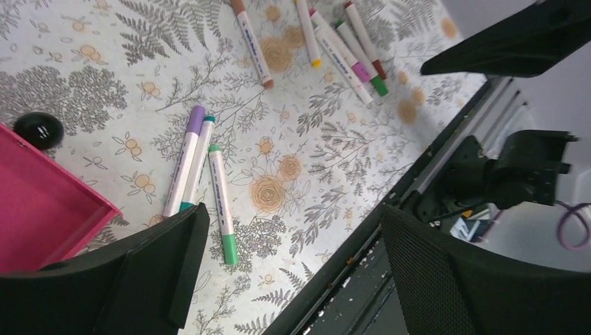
the red marker at (x=355, y=19) left/right of gripper: right
the pink tray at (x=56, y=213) horizontal side vs hand: left
